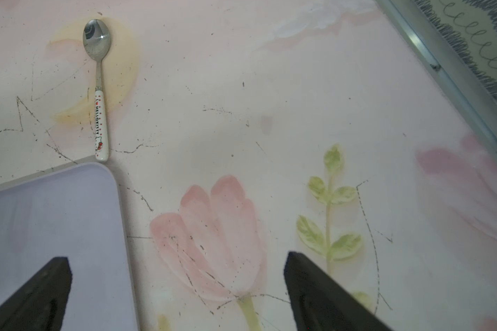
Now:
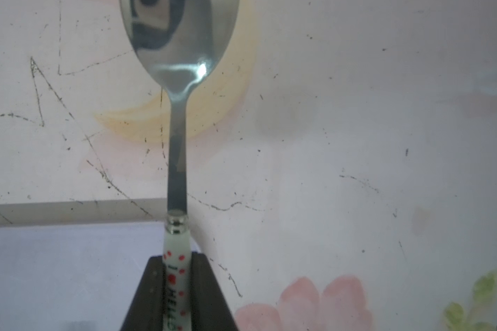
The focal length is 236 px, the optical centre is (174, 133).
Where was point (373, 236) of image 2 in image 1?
[236, 143]
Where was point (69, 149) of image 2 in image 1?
[36, 140]
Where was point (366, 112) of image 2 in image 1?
[211, 69]
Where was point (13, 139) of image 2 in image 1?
[5, 143]
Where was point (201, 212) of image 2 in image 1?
[118, 157]
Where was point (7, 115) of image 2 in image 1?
[3, 130]
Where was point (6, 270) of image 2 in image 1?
out of view
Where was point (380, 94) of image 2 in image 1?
[217, 57]
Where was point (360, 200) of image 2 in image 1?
[221, 122]
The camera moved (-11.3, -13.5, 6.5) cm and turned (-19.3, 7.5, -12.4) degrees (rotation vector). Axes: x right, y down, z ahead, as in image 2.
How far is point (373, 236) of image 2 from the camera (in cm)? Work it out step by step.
Same point in image 1: (236, 143)
Lens distortion: small, but non-square pixels can throw off triangulation
Depth by eye ≈ 17.8 cm
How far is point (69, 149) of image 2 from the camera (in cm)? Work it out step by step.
Same point in image 1: (36, 140)
Lens distortion: small
Corrected for the turn = (36, 140) rotated by (19.3, -7.5, 12.4) degrees = (-11, 15)
Parallax in y = 15 − 149 = -134 px
Pixels from centre = 15 − 133 = -118 px
Depth = (focal length × move down − pixels from centre × move ahead) / parallax = (236 × (-13.5) − (-118) × 6.5) / (-134) = (-3186 − (-767)) / (-134) = -2419 / (-134) = 18.1 cm
